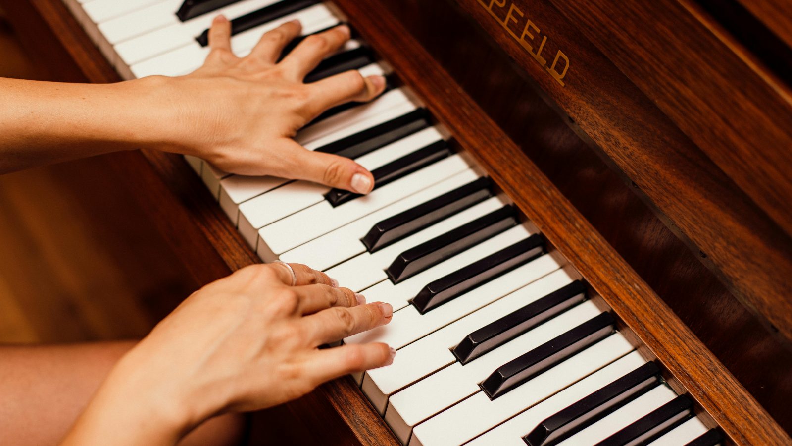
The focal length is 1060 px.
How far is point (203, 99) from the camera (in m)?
0.68
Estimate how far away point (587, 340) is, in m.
0.66
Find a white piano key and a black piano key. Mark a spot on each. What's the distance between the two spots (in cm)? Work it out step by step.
White piano key: at (511, 402), depth ≈ 63.9 cm
Black piano key: at (518, 321), depth ≈ 66.1 cm
Gap across the image ≈ 4.7 cm
Depth gap = 66.1 − 63.9 = 2.2 cm
Distance = √(gap across the image² + depth gap²) = √(4.7² + 2.2²) = 5.2 cm
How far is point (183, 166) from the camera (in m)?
0.74
